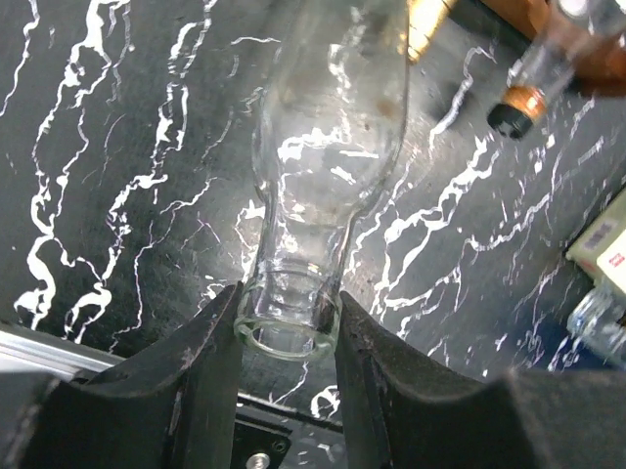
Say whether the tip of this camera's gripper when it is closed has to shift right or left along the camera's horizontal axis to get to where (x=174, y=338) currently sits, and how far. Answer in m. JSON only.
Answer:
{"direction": "left", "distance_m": 0.021}

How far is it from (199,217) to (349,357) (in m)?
0.236

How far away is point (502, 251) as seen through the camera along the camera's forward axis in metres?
0.375

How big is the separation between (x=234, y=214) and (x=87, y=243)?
0.360 ft

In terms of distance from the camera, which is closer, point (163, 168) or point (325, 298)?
point (325, 298)

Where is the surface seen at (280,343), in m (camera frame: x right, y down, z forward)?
(-0.011, 0.035, 0.135)

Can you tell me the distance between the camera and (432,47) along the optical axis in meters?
0.311

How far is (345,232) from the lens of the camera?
156 millimetres

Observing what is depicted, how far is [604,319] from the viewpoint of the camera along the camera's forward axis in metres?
0.378

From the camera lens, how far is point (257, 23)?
0.930 ft

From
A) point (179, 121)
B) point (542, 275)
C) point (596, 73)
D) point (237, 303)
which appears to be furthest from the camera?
point (542, 275)

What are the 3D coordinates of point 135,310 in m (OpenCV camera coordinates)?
(-0.140, 0.060, 0.325)

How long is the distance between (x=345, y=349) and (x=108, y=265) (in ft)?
0.850

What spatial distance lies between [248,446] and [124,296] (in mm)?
182

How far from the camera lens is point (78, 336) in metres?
0.322

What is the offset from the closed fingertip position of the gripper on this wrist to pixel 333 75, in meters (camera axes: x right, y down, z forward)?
(0.016, -0.080, 0.013)

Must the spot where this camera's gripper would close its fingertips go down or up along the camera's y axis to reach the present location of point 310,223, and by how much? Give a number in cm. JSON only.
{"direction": "up", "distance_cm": 2.3}

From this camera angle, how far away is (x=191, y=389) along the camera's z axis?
6.8cm

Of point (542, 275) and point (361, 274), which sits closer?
point (361, 274)

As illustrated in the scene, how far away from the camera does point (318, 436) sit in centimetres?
39.7

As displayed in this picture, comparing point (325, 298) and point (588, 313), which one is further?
point (588, 313)

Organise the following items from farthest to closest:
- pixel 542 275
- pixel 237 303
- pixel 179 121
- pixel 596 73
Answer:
pixel 542 275, pixel 596 73, pixel 179 121, pixel 237 303

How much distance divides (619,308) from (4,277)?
0.500m

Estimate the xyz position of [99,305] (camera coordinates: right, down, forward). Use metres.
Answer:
(-0.166, 0.055, 0.318)

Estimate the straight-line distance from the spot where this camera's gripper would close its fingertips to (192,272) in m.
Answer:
0.195

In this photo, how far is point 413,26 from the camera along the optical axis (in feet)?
0.863

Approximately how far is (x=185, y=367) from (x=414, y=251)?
30.5cm
